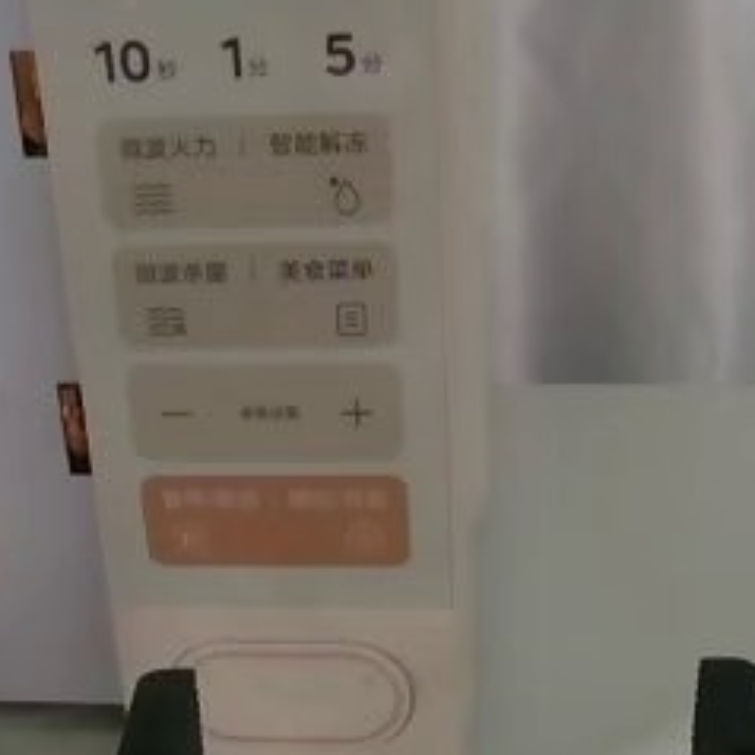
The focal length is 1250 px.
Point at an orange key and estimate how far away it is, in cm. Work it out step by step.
Position in the image: (280, 518)
Opposite edges: (144, 521), (407, 521)
Size in the image = 407 − 144 = 263 px
Actual size ≈ 5.9 cm
Distance from the camera = focal length × actual size ÷ size in the image = 1250 × 5.9 ÷ 263 = 28.0 cm
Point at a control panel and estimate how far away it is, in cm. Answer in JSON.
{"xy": [239, 312], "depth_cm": 25.9}
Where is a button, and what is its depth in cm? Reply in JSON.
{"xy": [293, 693], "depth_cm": 29.2}
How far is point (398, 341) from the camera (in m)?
0.259
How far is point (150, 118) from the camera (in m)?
0.246
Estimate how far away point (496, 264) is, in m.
0.618
